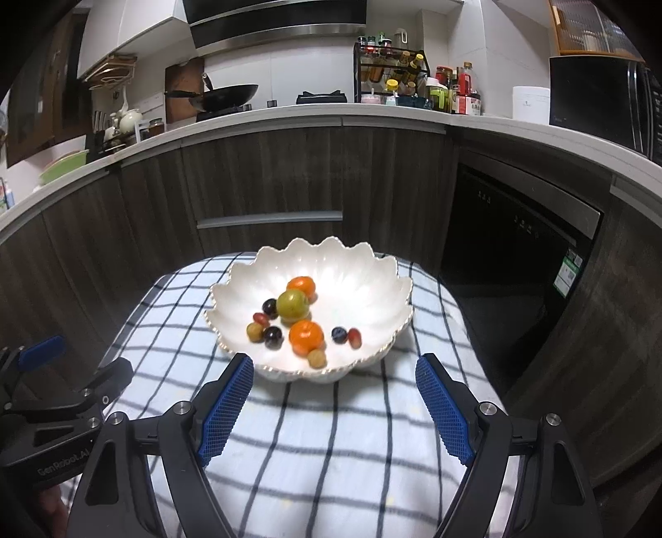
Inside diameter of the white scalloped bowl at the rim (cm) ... 27.3
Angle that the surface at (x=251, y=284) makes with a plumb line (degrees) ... 39
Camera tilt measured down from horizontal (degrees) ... 33
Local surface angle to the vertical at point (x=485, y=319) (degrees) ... 1
